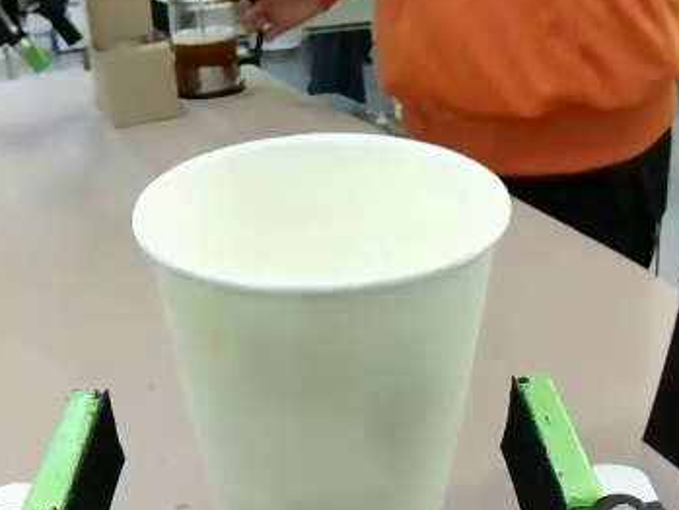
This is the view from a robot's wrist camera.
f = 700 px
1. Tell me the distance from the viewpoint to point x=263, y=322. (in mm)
~135mm
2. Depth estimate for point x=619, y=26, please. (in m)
~0.55m
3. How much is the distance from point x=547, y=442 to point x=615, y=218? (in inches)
~24in
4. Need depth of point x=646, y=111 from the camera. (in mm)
~614mm
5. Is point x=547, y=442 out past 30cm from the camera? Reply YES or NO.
NO
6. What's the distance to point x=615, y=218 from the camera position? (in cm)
~67cm
